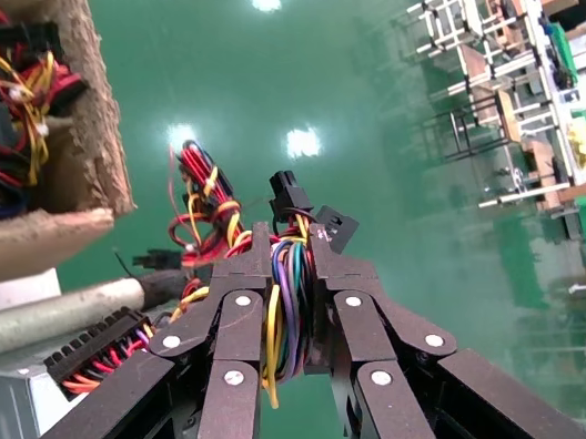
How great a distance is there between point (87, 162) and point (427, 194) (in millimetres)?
2920

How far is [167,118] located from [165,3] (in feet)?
1.449

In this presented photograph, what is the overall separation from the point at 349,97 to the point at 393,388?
2.615 metres

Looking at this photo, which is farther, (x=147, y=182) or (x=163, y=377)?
(x=147, y=182)

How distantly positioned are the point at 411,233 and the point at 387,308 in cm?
277.6

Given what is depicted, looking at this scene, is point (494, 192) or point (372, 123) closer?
point (372, 123)

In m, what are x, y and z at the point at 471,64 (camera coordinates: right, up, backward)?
(1.188, 1.039, -3.374)

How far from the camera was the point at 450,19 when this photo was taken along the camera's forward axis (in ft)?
10.503

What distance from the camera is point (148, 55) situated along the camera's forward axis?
1616 millimetres

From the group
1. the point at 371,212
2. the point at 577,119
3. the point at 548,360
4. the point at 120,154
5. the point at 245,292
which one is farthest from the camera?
the point at 548,360

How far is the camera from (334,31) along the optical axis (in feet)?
8.590

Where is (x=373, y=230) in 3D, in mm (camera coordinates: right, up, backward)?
(404, -55, -2507)

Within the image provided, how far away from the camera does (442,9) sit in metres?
3.301

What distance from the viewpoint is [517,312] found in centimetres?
386.4

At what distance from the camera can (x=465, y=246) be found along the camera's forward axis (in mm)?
3355

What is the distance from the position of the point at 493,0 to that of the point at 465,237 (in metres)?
1.739

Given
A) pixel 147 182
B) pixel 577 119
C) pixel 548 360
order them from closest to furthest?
pixel 147 182, pixel 577 119, pixel 548 360

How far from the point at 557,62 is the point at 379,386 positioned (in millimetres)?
3780

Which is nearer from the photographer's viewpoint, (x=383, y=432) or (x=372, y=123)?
(x=383, y=432)

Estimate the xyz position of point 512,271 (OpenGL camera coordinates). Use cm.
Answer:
(173.0, -41.3, -395.9)

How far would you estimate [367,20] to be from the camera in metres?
2.938

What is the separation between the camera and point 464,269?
325.6 cm

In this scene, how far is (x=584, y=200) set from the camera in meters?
4.484
